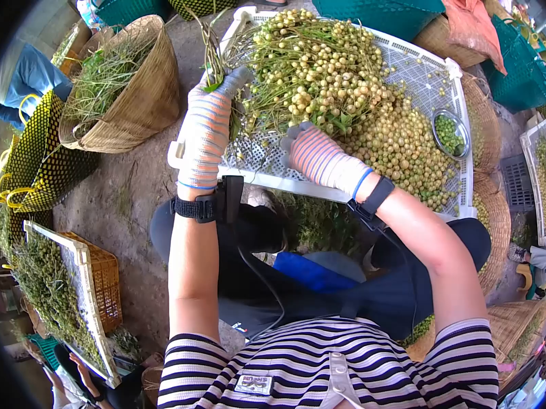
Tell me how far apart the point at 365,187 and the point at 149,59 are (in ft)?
2.266

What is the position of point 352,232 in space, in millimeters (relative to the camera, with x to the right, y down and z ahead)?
(288, 103, 719)

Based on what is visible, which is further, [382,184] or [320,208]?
[320,208]

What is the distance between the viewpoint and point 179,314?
24.0 centimetres

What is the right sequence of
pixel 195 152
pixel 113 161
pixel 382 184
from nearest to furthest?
pixel 195 152 < pixel 382 184 < pixel 113 161

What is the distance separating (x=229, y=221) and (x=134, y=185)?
82.2 centimetres

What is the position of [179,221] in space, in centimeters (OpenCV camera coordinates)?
(-12.0, 2.2, 25.1)

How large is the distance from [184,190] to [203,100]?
0.108 metres

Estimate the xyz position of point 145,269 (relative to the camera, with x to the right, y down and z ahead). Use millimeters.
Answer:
(-572, 289, 783)

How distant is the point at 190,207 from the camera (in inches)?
9.38

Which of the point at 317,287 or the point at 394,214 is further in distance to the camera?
the point at 317,287

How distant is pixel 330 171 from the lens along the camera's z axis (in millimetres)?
328

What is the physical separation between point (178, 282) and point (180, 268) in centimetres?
2.2

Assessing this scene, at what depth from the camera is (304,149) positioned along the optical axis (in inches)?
13.28

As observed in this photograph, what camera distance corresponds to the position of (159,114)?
676 mm

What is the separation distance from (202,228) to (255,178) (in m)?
0.202

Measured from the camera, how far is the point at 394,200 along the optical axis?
10.62 inches

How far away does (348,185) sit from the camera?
0.323 meters

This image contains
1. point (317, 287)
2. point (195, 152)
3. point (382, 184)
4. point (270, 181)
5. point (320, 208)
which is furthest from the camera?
point (320, 208)

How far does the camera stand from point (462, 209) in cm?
42.6

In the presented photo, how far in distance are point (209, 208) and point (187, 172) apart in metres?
0.052

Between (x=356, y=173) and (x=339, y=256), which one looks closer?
(x=356, y=173)

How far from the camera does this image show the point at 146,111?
1.942 feet
